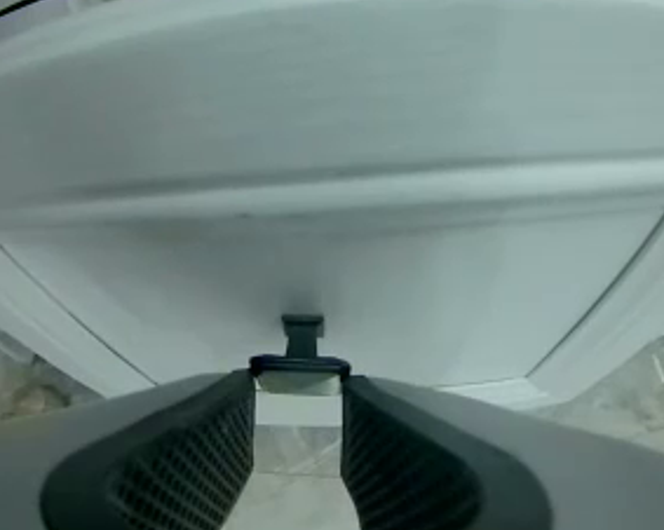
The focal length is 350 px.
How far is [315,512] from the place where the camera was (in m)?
0.548

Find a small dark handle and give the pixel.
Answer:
[299, 341]

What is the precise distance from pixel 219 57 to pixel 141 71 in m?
0.023

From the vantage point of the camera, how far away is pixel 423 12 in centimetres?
6.5

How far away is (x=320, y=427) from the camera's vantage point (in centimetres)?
63.2

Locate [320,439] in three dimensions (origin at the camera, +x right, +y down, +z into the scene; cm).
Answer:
(-1.8, 31.6, 62.2)

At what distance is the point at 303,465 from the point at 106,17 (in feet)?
2.207

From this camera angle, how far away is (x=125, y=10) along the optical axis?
0.221ft

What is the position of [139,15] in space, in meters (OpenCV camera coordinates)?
(-0.048, -0.062, 0.067)

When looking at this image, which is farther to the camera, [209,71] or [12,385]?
[12,385]

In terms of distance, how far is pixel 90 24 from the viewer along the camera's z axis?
0.068 metres

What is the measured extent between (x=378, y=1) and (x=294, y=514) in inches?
26.87

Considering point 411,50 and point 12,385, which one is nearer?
point 411,50

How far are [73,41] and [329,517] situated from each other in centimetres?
67.7

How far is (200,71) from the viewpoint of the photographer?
0.076 metres

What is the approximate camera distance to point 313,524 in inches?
21.10

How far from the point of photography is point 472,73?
0.076m
